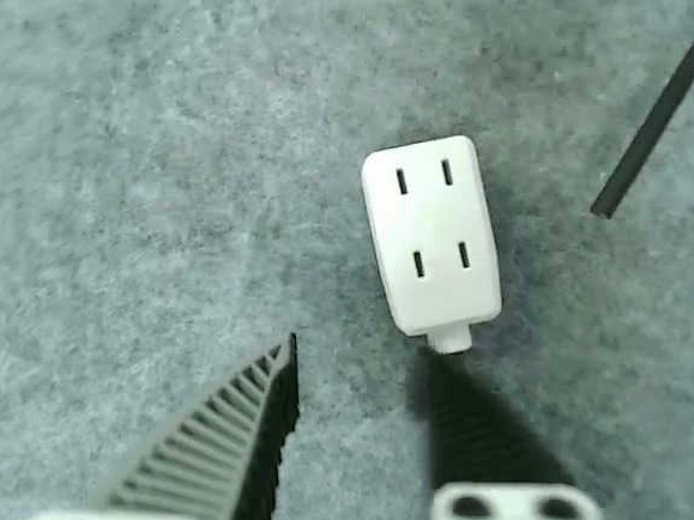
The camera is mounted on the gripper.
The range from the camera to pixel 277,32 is 14.2 centimeters.
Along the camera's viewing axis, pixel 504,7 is 14.4 centimeters out.
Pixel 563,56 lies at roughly 14.4 centimeters from the camera.
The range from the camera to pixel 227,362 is 14.4 centimeters.
